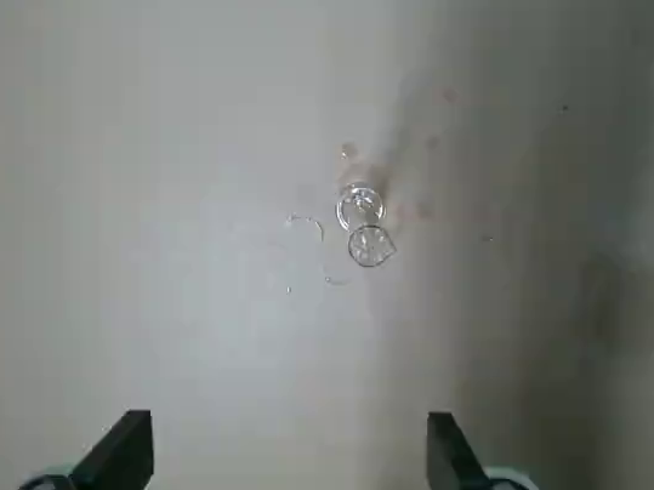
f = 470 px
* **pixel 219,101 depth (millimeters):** 549
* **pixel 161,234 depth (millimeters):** 580
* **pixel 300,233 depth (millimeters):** 574
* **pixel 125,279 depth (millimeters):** 592
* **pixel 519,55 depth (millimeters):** 530
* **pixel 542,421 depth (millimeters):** 608
